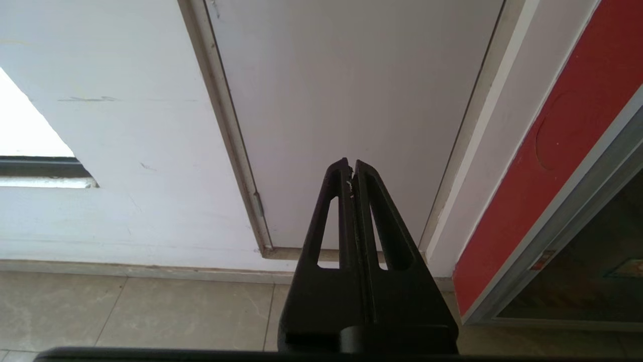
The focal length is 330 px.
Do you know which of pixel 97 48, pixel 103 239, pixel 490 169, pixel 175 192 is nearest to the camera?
pixel 97 48

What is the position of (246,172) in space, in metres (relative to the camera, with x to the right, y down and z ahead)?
(-0.198, -0.027, 0.858)

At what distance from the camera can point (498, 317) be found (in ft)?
3.068

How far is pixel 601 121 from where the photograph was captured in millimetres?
477

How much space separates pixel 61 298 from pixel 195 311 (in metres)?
0.525

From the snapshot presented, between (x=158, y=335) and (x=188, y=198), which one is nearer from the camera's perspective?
(x=188, y=198)

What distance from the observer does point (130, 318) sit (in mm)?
1163

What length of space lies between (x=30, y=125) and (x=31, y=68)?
281mm

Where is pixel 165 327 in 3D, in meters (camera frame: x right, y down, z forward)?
(-0.551, 0.506, 1.139)

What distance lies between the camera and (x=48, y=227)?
1.066m

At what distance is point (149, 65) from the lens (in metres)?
0.612

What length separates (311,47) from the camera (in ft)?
1.963

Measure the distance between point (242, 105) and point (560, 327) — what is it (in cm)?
109.7

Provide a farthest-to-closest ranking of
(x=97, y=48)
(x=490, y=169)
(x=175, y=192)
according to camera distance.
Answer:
1. (x=175, y=192)
2. (x=490, y=169)
3. (x=97, y=48)

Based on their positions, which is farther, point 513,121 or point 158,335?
point 158,335

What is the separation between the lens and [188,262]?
1.176 m

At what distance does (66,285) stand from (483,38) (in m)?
1.582

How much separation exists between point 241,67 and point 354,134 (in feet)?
0.913

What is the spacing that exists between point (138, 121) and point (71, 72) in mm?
144

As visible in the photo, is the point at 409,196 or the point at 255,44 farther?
the point at 409,196

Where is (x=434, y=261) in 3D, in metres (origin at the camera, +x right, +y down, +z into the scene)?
(0.368, 0.257, 1.069)

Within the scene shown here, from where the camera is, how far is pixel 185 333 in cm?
112.7

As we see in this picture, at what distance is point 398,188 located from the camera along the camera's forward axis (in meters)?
0.867
